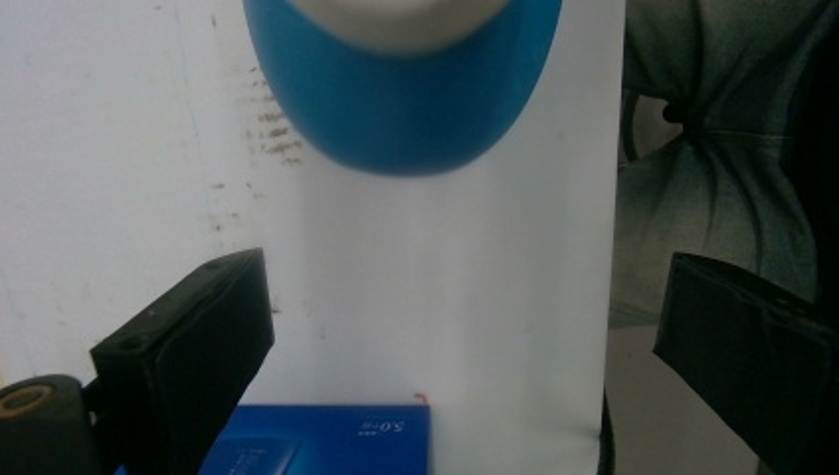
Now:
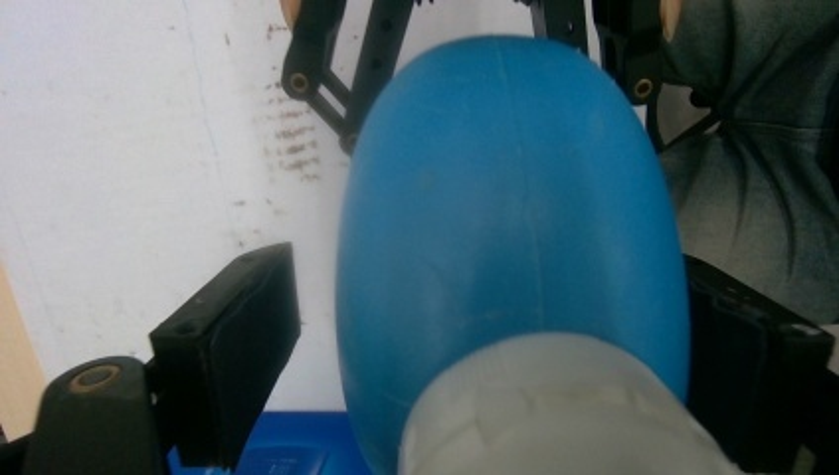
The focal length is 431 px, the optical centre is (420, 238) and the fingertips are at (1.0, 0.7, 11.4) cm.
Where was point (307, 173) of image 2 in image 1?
[289, 157]
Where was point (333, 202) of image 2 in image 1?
[314, 187]
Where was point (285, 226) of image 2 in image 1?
[265, 210]
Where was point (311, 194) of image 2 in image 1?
[292, 178]
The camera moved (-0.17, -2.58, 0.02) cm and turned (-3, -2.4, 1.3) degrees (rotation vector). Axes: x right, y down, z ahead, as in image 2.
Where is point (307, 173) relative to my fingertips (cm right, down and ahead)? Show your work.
In image 1: (289, 157)
Lens distortion: small
With the camera's turn undone = (289, 157) rotated by (3, 2.4, -1.3) degrees = (305, 137)
Shift in y = 137 - 173 = -36 px
Pixels from centre = 137 - 238 = -101 px
Depth = (focal length * move down - pixels from centre * move ahead) / shift = (431 * (-2.58) - (-101) * 0.02) / (-36) = (-1111.98 - (-2.02)) / (-36) = -1109.96 / (-36) = 30.8 cm
Right of the camera = (x - centre x) * depth / focal length = (307 - 420) * 30.8 / 431 = -8.1 cm
Down from the camera = (y - centre y) * depth / focal length = (173 - 238) * 30.8 / 431 = -4.6 cm
From the fingertips = (right, down, depth) - fingertips = (-8.1, -4.6, 30.8) - (1.0, 0.7, 11.4) = (-9.1, -5.3, 19.4) cm
Between the fingers? no
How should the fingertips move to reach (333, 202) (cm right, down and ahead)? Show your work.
In image 1: (314, 187)
Lens distortion: small
With the camera's turn undone = (314, 187) rotated by (3, 2.4, -1.3) degrees = (331, 167)
Shift in y = 167 - 202 = -35 px
Pixels from centre = 167 - 238 = -71 px
Depth = (focal length * move down - pixels from centre * move ahead) / shift = (431 * (-2.58) - (-71) * 0.02) / (-35) = (-1111.98 - (-1.42)) / (-35) = -1110.56 / (-35) = 31.7 cm
Right of the camera = (x - centre x) * depth / focal length = (333 - 420) * 31.7 / 431 = -6.4 cm
Down from the camera = (y - centre y) * depth / focal length = (202 - 238) * 31.7 / 431 = -2.6 cm
From the fingertips = (right, down, depth) - fingertips = (-6.4, -2.6, 31.7) - (1.0, 0.7, 11.4) = (-7.4, -3.3, 20.3) cm
Between the fingers? no
